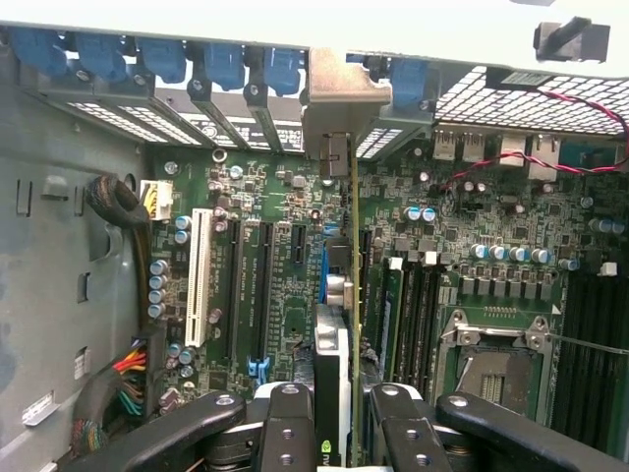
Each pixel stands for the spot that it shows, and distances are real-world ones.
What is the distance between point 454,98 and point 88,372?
22.6cm

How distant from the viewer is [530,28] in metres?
0.098

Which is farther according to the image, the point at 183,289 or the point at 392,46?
the point at 183,289

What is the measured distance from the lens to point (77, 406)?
18.8 cm

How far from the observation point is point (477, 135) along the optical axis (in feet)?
0.752

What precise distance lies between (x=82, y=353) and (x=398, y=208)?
0.197m

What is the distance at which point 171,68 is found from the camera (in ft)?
0.419

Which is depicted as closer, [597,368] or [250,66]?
[250,66]

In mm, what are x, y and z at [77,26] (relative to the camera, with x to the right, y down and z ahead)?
(-59, -54, 96)

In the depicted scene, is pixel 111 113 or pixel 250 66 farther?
pixel 111 113

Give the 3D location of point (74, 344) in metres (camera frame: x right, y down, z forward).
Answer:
(-0.117, 0.051, 0.187)

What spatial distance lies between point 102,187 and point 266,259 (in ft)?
0.336

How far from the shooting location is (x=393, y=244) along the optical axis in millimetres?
251

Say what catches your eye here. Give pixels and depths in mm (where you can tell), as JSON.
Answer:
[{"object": "motherboard", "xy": [265, 265], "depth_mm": 249}, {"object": "blue clips", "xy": [226, 65], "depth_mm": 125}, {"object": "gpu", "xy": [331, 363]}]

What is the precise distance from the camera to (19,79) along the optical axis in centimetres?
13.8

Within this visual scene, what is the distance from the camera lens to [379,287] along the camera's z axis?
0.252m

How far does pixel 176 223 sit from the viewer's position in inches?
9.52

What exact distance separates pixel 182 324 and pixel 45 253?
10.5cm
